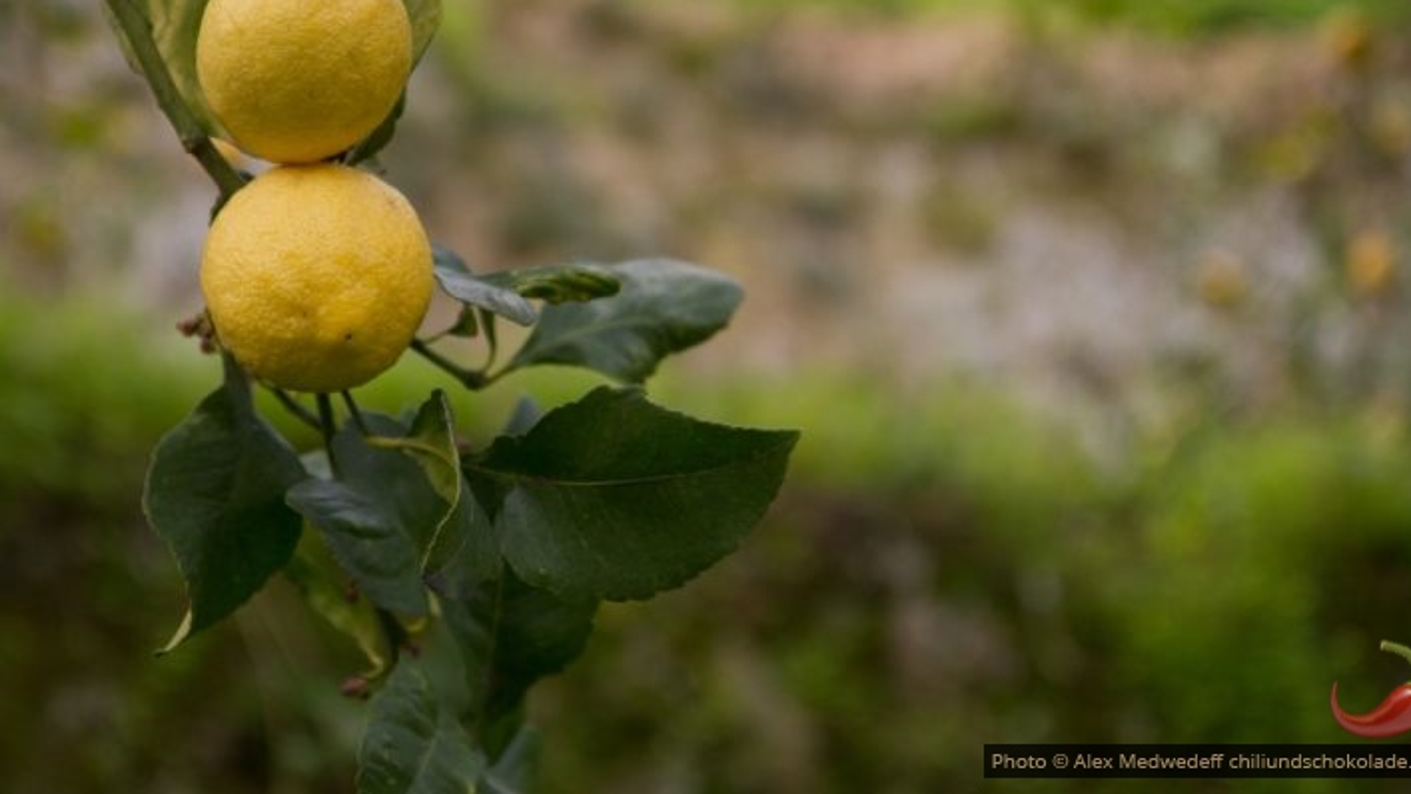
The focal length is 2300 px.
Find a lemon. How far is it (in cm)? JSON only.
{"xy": [316, 276], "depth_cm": 64.4}
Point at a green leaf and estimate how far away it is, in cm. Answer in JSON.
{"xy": [627, 495], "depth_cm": 67.2}
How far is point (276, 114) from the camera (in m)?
0.662
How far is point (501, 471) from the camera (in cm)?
68.5
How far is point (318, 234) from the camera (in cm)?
65.6
